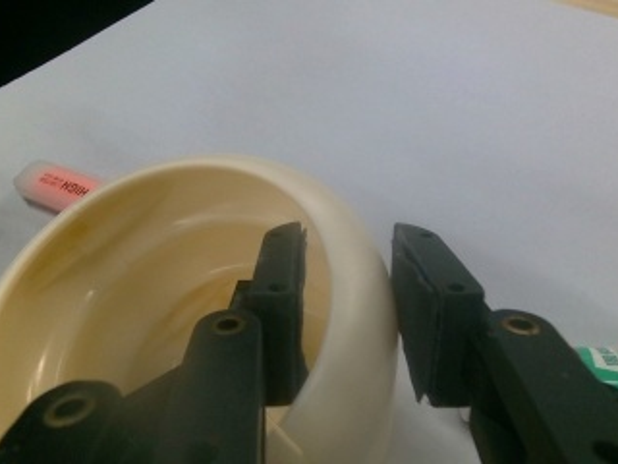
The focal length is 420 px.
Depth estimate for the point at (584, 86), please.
about 24.0 cm
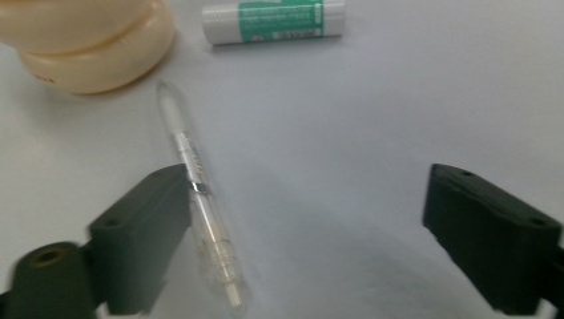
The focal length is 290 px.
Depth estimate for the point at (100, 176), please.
about 16.0 cm
